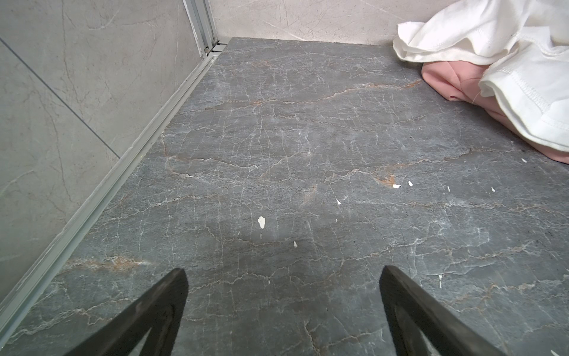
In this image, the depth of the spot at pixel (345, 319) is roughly 13.4 cm.
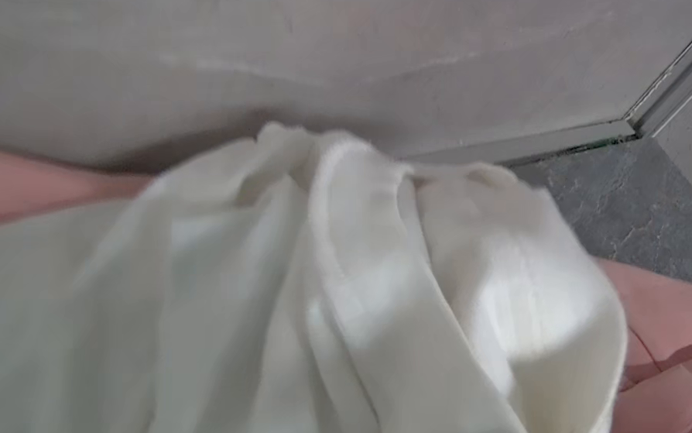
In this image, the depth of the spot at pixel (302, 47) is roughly 28.8 cm.
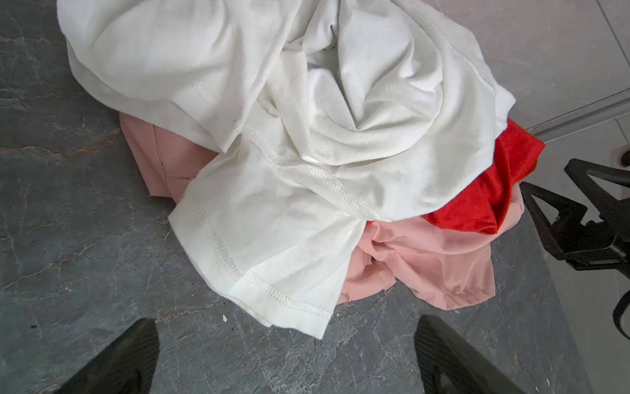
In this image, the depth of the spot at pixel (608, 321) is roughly 62.9 cm.
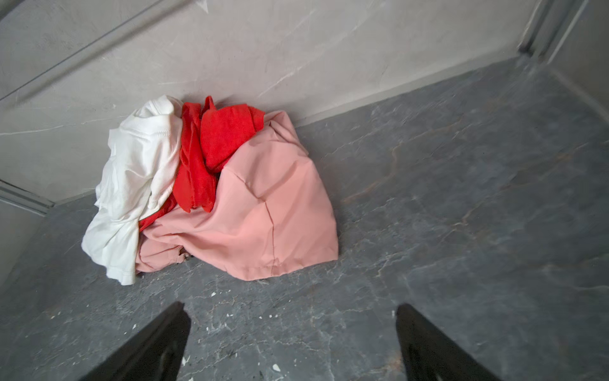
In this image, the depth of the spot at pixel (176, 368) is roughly 8.5 cm.
